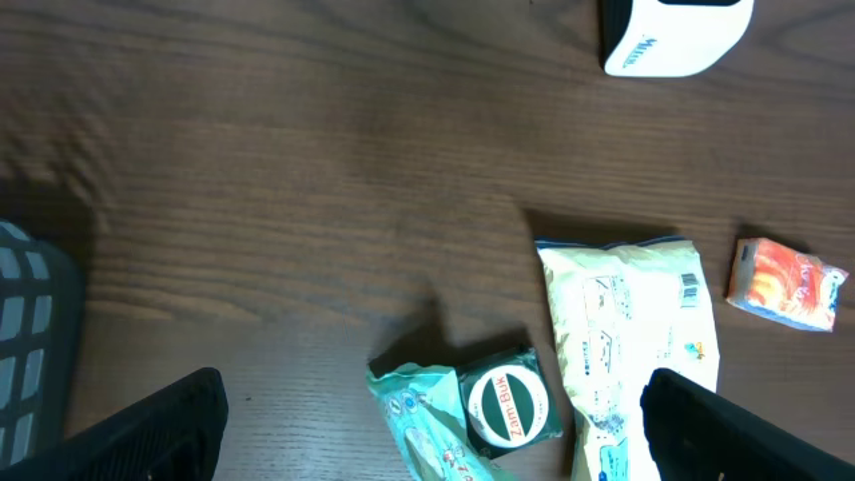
On a centred gripper, which side is a bumper pad against the small orange packet at pixel x=784, y=286 least needed, right or left?
left
If a tool sits on the right side of the small orange packet at pixel x=784, y=286 in the camera's view and pushes it sideways, will the small orange packet at pixel x=784, y=286 move away from the gripper?
no
